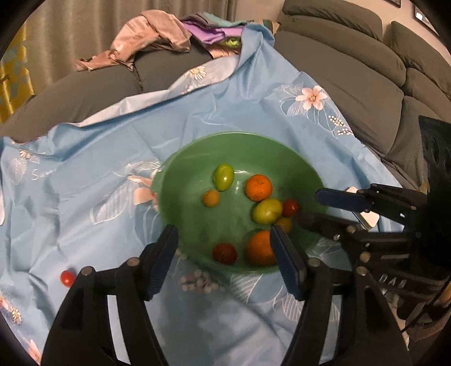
Q1. Next, the distance between the large orange at pixel (261, 248) and the small red tomato at pixel (290, 207).
A1. 7.8cm

Q2. Next, the distance between the small orange fruit at pixel (210, 198) and the green tomato at pixel (223, 176).
A2. 4.2cm

Q3. Next, the distance between the smaller orange at pixel (258, 187) and the light-blue floral cloth at pixel (84, 158).
A3. 40.7cm

Q4. Next, the distance between the yellow-green tomato at pixel (267, 210) and the green bowl at pixel (180, 197).
A4. 12.1cm

